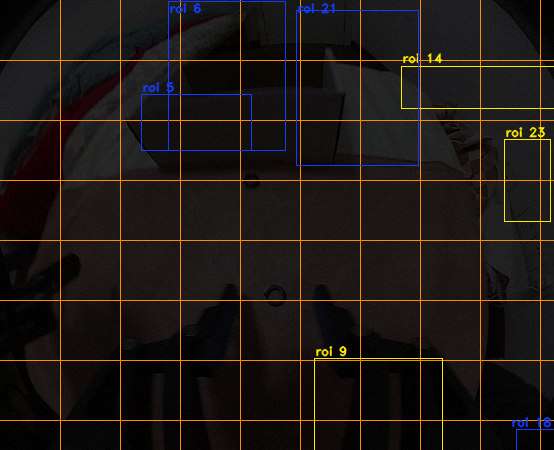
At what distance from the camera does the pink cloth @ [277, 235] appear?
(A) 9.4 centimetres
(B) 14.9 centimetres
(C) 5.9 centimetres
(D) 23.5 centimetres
B

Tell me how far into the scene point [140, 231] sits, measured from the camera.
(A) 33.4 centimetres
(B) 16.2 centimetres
B

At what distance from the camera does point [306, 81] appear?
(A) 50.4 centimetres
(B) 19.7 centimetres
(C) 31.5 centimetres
B

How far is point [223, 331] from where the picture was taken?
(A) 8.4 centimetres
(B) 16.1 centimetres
A

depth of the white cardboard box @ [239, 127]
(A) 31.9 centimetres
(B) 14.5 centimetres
B

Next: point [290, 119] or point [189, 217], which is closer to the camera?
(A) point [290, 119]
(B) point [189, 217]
A

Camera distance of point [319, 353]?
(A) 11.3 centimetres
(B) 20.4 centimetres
A

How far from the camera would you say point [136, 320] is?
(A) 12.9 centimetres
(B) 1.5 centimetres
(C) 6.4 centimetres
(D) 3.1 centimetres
A

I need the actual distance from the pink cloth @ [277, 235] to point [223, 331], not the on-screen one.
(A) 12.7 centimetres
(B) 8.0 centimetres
B

